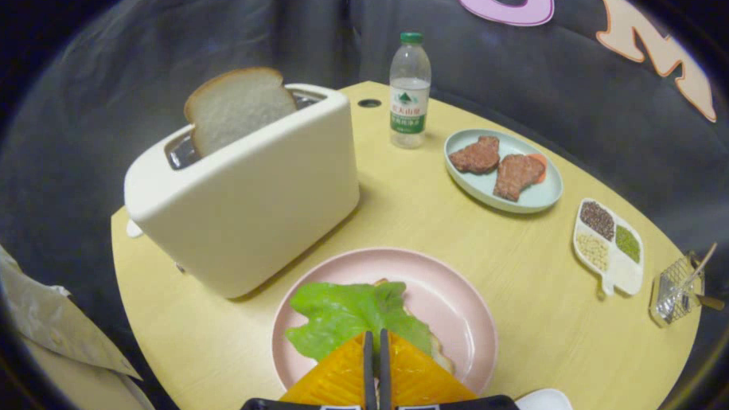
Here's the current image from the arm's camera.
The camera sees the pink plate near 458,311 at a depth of 21.7 cm.
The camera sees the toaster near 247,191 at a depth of 18.8 cm.
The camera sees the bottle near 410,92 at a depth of 34.8 cm.
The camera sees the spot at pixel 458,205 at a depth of 33.8 cm.
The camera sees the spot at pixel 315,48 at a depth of 67.1 cm.
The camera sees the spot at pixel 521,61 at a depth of 43.3 cm.
